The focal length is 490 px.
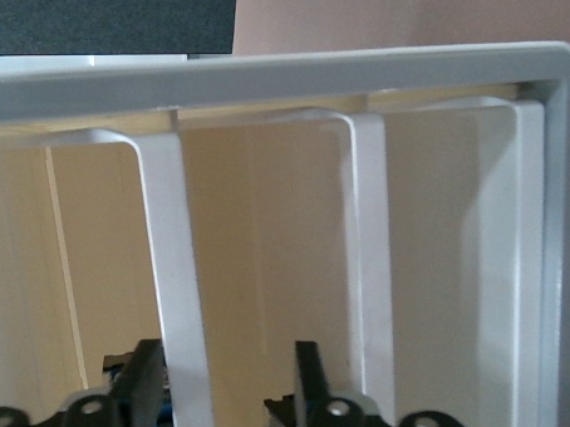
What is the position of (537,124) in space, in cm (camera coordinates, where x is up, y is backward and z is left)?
(3.2, -17.9, -9.1)

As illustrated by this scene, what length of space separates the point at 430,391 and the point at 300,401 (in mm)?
147

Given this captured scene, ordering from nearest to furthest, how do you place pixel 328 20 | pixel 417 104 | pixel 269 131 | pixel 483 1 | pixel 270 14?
pixel 417 104 → pixel 483 1 → pixel 269 131 → pixel 328 20 → pixel 270 14

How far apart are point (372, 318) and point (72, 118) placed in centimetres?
11.3

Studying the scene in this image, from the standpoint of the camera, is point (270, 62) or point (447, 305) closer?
point (270, 62)

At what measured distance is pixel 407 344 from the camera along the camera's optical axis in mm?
271

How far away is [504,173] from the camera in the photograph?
0.631 ft

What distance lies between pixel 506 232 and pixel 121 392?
152 millimetres

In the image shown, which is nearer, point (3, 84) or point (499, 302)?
point (3, 84)

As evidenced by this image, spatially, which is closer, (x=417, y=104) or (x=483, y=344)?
(x=417, y=104)

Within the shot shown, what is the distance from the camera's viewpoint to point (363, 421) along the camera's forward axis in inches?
4.52

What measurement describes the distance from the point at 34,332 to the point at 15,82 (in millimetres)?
164

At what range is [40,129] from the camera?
14.9 centimetres

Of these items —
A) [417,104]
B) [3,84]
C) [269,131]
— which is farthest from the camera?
[269,131]

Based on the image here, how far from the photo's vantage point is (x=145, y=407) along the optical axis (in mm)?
142

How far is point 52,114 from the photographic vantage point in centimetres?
11.9

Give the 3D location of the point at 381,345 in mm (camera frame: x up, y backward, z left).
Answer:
(-45, -170, -33)

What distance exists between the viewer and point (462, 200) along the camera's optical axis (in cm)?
21.7

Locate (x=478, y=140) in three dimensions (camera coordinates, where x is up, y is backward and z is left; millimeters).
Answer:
(30, -200, -78)

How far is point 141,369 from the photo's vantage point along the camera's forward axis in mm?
140

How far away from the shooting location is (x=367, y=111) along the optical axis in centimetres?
15.5

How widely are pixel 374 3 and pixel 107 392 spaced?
27.7 centimetres

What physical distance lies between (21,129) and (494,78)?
157 millimetres
